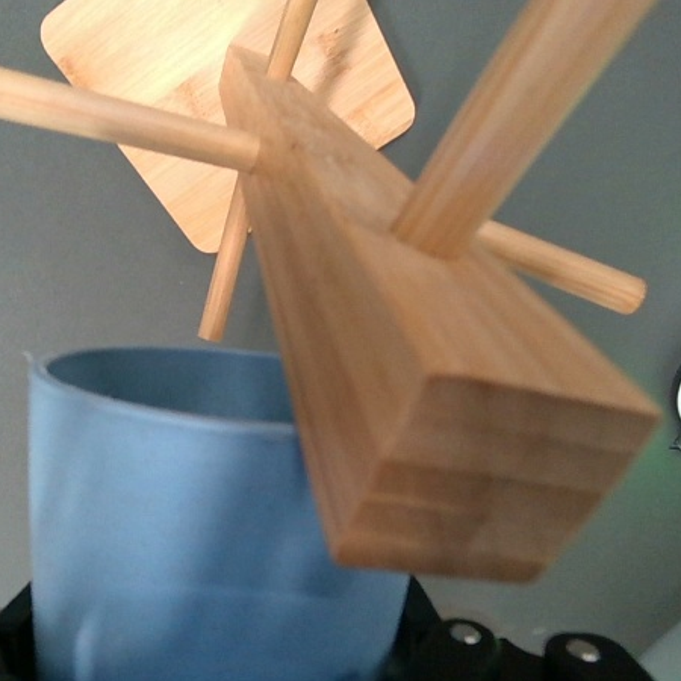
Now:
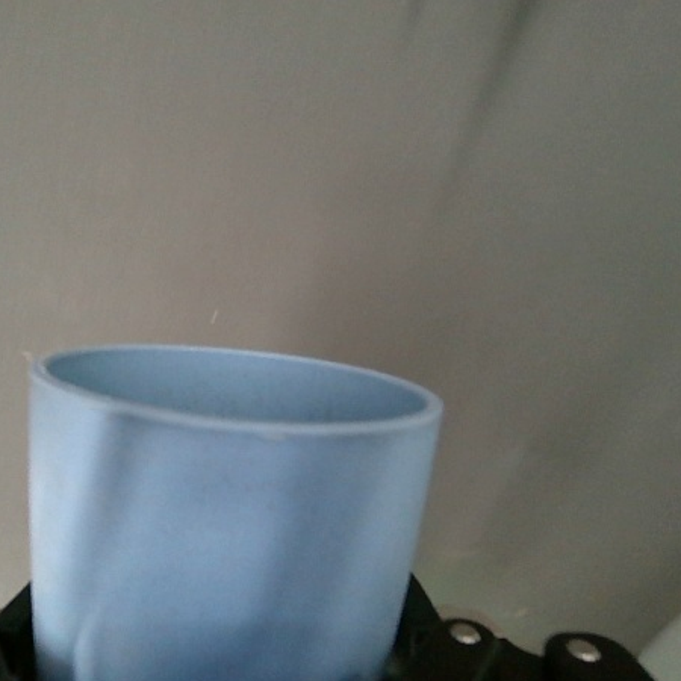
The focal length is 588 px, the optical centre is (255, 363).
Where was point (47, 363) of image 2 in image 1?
moved
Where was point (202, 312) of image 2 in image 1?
hidden
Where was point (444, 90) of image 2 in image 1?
hidden
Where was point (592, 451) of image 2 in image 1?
hidden
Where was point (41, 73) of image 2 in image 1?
out of view
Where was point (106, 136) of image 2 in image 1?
out of view
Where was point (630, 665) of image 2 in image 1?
on the gripper
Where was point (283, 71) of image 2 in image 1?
hidden
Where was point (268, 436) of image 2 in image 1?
moved
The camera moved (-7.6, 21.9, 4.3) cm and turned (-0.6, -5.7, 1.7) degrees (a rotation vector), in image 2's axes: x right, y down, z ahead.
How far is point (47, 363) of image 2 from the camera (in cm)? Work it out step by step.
Match in image 1: it moved, so can't triangulate
Estimated depth ≈ 13.0 cm
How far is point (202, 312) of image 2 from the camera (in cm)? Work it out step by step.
Match in image 1: hidden, so can't triangulate
Estimated depth ≈ 51.4 cm
